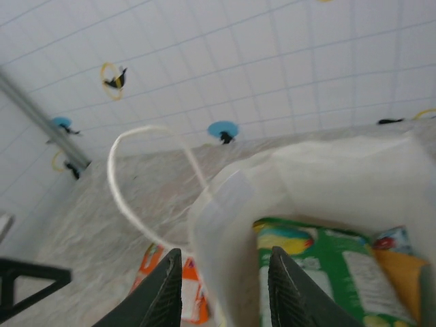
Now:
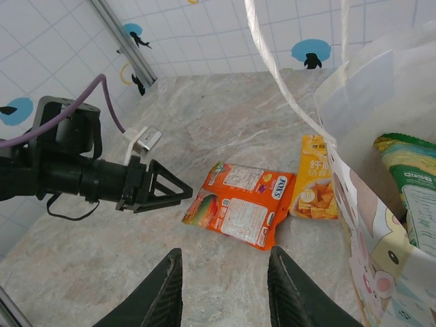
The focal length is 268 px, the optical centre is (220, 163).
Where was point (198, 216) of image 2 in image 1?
hidden
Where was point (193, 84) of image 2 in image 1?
[126, 166]
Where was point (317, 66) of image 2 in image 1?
[231, 140]
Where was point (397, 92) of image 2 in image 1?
[254, 193]
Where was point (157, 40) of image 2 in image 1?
[86, 129]
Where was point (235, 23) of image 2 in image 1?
[156, 112]
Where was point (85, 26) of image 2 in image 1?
[11, 124]
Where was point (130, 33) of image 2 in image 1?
[59, 125]
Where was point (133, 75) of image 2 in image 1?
[66, 162]
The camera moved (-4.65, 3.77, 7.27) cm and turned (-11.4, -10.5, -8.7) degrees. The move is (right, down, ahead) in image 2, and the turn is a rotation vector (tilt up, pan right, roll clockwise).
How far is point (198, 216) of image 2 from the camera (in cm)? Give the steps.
Match in image 1: hidden, so can't triangulate
Depth by eye ≈ 44.6 cm
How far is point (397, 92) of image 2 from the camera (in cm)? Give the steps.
Match in image 1: (254, 193)
Lens distortion: small
Without the rotation = (254, 193) rotated by (11.4, 10.5, 8.7) degrees = (304, 148)
Shift in x = 304 - 397 = -93 px
Pixels from centre = 304 - 220 = 84 px
Depth = (focal length * move right - pixels from centre * move ahead) / shift = (268 * (-4.65) - 84 * 7.27) / (-93) = (-1246.2 - 610.68) / (-93) = -1856.88 / (-93) = 20.0 cm
